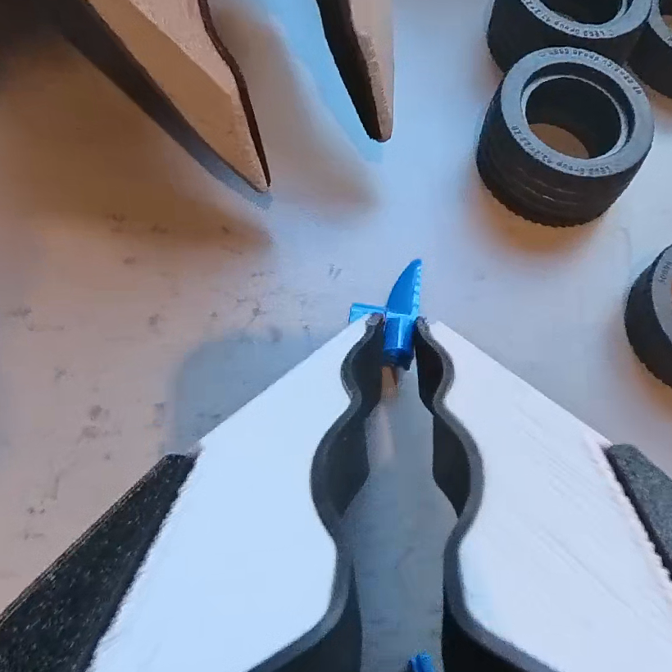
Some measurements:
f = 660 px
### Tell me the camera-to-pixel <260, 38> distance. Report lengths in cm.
~20.5 centimeters

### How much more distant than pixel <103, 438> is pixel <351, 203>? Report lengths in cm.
~2.8 centimeters

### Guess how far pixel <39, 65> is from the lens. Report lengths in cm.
~19.8 centimeters

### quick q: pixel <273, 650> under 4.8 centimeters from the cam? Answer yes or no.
no

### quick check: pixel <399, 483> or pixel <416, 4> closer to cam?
pixel <399, 483>

